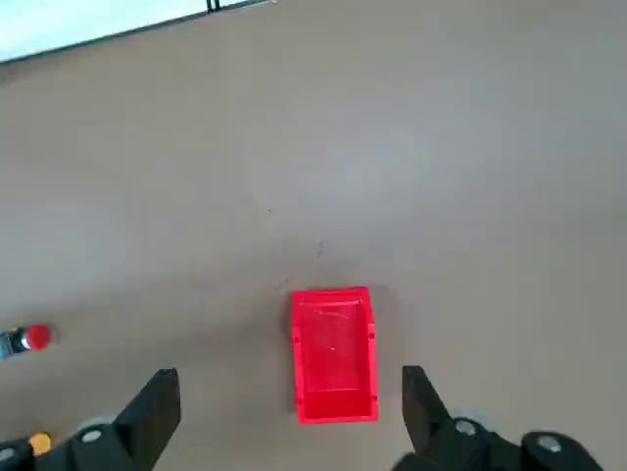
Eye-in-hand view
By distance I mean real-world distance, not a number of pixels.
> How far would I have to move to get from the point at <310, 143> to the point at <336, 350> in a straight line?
approx. 31 centimetres
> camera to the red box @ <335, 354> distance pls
approx. 57 centimetres
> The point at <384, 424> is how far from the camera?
approx. 59 centimetres
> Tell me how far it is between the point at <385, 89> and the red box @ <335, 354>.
approx. 40 centimetres
